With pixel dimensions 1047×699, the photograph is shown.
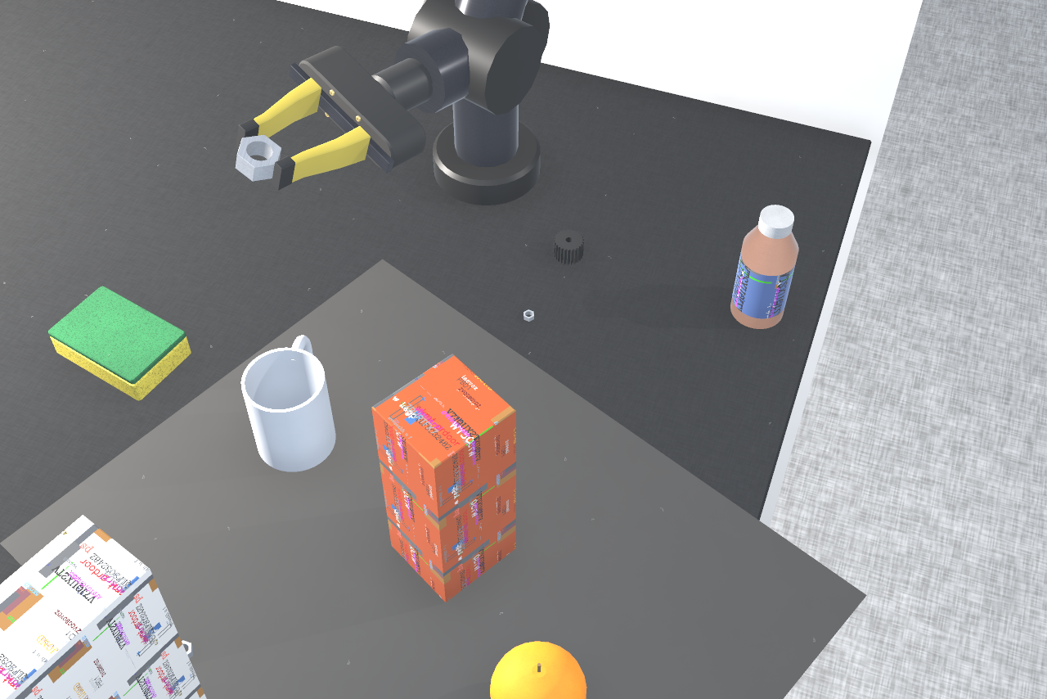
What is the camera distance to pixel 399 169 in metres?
1.333

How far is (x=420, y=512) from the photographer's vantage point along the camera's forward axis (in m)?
0.934

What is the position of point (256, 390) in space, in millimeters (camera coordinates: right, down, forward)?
(-228, 35, 1073)

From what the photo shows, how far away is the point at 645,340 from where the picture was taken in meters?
1.183

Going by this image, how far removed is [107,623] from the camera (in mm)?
678

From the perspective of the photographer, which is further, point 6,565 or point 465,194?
point 465,194

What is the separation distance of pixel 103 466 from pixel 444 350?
31.8 cm

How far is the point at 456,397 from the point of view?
2.947 feet

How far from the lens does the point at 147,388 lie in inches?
44.58

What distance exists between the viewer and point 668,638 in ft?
3.234

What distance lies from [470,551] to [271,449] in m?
0.205

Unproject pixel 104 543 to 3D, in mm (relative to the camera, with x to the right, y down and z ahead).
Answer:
(-231, 107, 694)

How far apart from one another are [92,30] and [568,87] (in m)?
0.568

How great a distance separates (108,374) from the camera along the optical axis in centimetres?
112.9

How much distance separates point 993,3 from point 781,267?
87.02 inches

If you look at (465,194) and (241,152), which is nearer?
(241,152)

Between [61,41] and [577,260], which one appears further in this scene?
[61,41]
